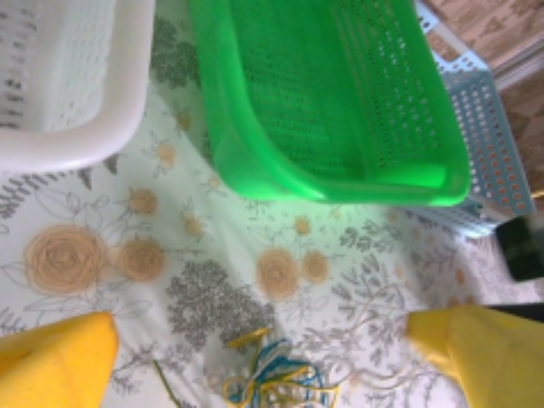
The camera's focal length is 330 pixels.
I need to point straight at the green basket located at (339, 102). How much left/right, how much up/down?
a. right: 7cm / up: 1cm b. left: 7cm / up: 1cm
a.
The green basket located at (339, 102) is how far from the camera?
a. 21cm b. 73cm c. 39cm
c.
